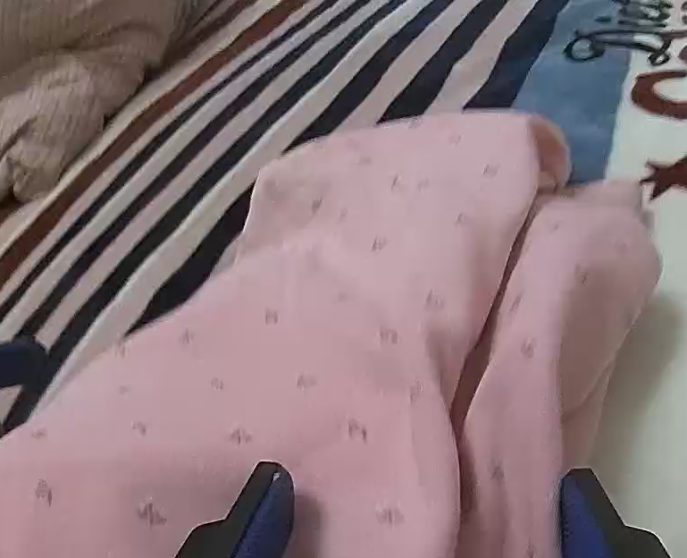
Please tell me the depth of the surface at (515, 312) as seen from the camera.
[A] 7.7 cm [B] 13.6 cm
B
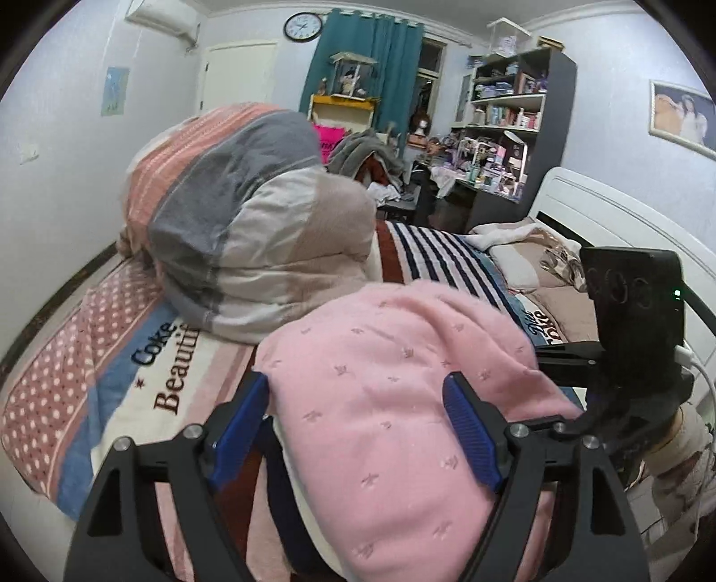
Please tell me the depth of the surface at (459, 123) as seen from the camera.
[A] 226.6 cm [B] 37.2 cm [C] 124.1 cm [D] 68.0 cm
A
